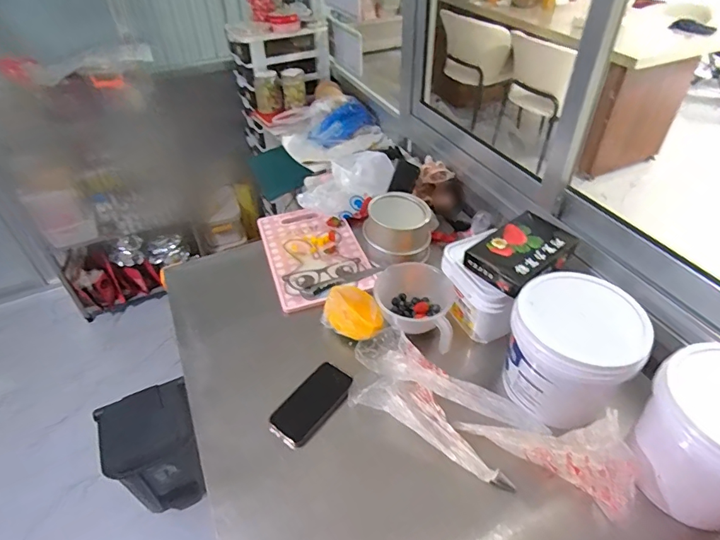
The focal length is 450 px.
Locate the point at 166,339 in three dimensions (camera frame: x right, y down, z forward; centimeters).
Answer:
(-76.1, 27.1, 178.4)

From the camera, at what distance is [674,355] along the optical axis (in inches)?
25.59

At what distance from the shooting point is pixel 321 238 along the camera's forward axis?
1.131 metres

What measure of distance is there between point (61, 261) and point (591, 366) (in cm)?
200.5

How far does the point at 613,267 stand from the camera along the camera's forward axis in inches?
35.01

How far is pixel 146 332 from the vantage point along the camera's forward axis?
1.820 metres

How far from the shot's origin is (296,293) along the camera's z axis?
999 millimetres

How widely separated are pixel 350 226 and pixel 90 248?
124.7cm

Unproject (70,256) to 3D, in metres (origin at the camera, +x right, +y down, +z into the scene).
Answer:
(-1.191, -0.056, 1.868)

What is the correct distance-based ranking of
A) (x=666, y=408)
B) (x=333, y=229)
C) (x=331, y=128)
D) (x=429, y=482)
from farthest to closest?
(x=331, y=128), (x=333, y=229), (x=429, y=482), (x=666, y=408)

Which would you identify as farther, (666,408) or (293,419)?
(293,419)

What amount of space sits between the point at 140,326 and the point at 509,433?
1.606 m

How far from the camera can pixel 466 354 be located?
3.062ft

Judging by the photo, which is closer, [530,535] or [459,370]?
[530,535]

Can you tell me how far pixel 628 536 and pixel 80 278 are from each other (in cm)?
193.4

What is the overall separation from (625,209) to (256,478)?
7.854 ft

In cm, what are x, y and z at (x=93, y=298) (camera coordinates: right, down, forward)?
(-110.2, 11.9, 188.0)

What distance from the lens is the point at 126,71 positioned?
1.610 meters

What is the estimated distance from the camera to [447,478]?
72.5 cm

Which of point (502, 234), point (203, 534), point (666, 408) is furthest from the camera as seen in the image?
point (203, 534)

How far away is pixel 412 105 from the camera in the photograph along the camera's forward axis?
4.345ft

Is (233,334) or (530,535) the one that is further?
(233,334)

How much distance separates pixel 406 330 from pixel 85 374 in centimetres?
142.5
